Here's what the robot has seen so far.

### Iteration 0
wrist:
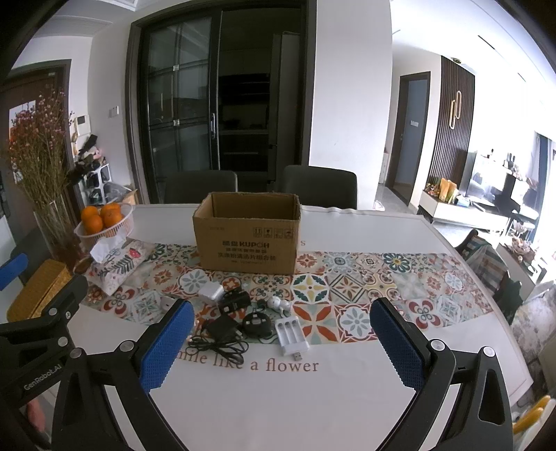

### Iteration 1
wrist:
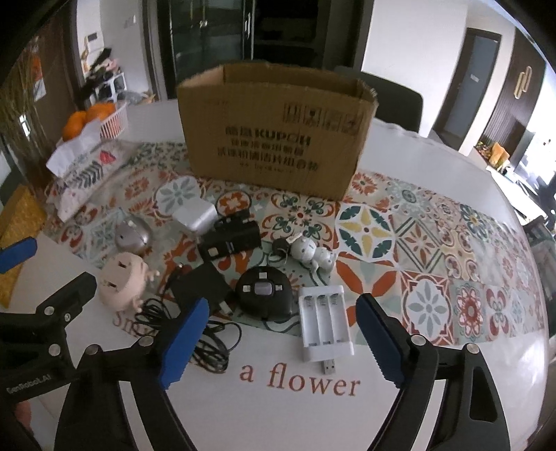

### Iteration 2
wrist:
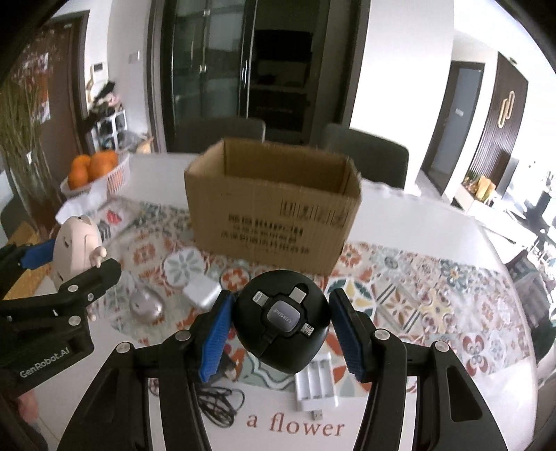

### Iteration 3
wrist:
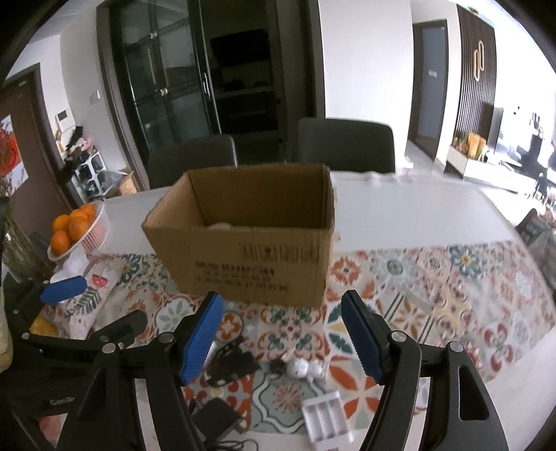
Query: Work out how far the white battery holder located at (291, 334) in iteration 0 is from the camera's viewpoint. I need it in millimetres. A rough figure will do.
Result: 372
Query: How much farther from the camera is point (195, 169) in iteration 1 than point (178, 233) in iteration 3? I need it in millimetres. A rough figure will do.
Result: 79
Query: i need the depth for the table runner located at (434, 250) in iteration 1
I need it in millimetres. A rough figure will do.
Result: 262
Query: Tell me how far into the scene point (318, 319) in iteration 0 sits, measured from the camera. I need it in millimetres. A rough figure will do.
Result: 411
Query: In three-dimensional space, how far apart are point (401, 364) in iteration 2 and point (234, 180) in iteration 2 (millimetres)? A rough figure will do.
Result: 244
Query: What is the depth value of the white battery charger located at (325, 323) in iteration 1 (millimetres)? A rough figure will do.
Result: 197
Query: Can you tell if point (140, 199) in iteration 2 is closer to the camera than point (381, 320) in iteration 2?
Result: no
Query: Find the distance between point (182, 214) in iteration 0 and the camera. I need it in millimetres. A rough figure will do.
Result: 769
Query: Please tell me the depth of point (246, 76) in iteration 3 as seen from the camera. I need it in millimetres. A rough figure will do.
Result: 2332
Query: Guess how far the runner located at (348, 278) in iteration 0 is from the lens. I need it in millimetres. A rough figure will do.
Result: 516
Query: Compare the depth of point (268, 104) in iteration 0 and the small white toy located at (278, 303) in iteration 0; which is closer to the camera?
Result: small white toy located at (278, 303) in iteration 0
